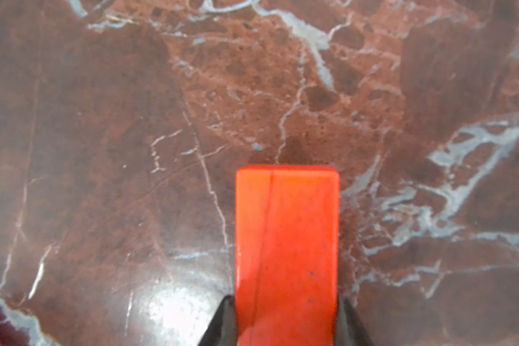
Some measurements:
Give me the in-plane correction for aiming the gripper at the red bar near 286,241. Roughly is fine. Right: 0 cm, then up: 3 cm
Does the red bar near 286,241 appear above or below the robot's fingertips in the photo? Above
